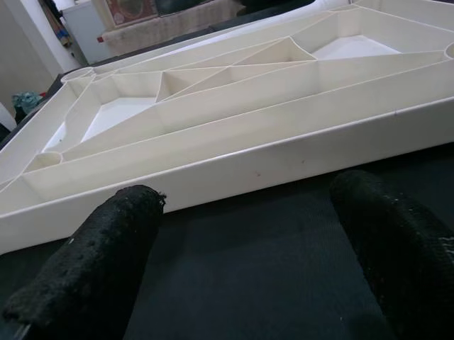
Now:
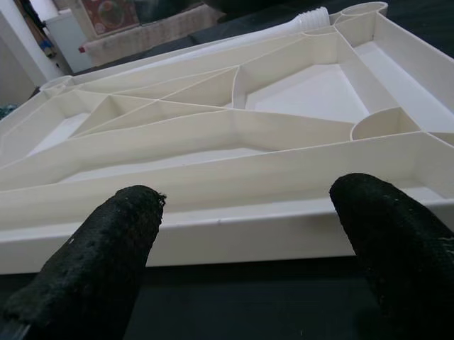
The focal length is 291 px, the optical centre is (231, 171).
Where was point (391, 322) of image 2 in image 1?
on the gripper
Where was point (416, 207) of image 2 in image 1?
on the gripper
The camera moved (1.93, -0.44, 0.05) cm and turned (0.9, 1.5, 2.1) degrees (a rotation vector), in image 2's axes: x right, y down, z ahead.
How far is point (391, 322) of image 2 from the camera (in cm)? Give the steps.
Match in image 1: it moves with the camera, so can't triangulate
Estimated depth ≈ 7.1 cm
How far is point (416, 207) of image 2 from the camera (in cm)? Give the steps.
Match in image 1: it moves with the camera, so can't triangulate
Estimated depth ≈ 6.9 cm
